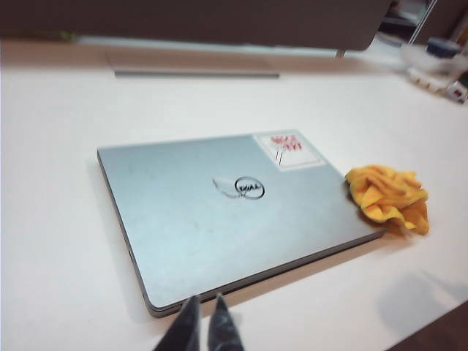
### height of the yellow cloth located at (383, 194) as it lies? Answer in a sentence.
In this pose, the height of the yellow cloth located at (383, 194) is 5.2 centimetres.

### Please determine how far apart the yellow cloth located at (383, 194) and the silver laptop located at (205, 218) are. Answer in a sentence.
As the crow flies, the yellow cloth located at (383, 194) to the silver laptop located at (205, 218) is 24.5 centimetres.

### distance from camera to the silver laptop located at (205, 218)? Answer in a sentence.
Seen from the camera, the silver laptop located at (205, 218) lies at a depth of 36.5 centimetres.

